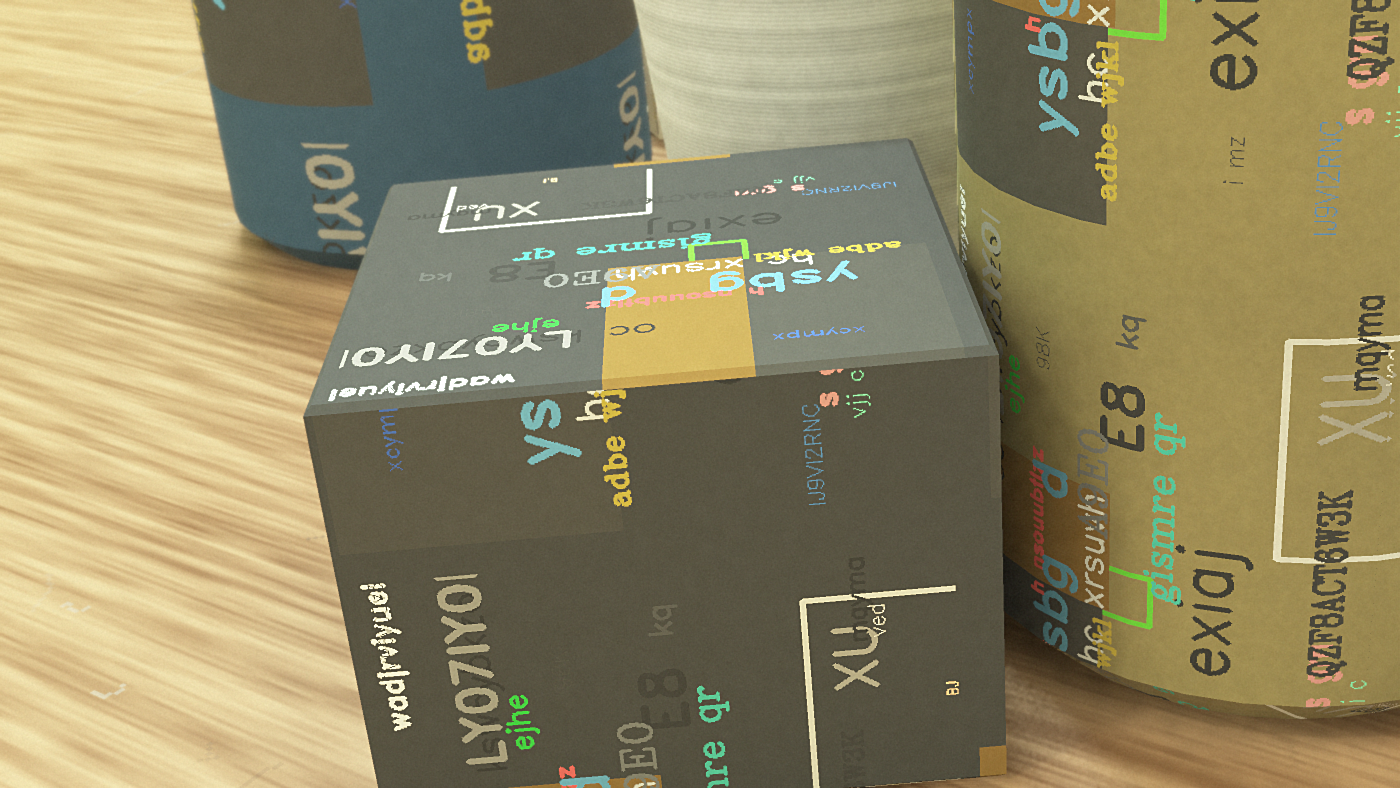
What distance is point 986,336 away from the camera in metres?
0.183

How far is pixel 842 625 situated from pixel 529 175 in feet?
0.257

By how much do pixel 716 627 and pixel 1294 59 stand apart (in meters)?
0.080

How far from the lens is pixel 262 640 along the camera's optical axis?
242 mm

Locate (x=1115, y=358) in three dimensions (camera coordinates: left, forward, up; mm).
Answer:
(-43, 192, 4)

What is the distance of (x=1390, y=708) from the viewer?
206 millimetres

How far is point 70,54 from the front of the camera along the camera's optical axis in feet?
1.750

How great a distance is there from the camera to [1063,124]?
186mm

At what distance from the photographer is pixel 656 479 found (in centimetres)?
18.6

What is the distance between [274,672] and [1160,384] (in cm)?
11.6

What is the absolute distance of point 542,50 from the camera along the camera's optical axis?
0.341 metres

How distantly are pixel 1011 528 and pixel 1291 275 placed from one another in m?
0.050

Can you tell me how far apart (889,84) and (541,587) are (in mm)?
100

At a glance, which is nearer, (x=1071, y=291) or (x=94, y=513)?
(x=1071, y=291)

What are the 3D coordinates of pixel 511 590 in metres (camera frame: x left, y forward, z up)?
(0.019, 0.191, -0.020)

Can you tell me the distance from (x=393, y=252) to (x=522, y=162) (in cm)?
13.1

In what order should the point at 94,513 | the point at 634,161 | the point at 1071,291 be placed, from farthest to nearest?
the point at 634,161
the point at 94,513
the point at 1071,291

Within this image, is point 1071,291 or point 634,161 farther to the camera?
point 634,161

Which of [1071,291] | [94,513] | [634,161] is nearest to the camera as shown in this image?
[1071,291]

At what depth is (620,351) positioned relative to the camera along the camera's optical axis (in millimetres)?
187

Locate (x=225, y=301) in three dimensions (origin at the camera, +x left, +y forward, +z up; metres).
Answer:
(0.090, 0.350, 0.017)

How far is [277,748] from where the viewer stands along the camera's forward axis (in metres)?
0.220

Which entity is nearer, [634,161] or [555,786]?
[555,786]
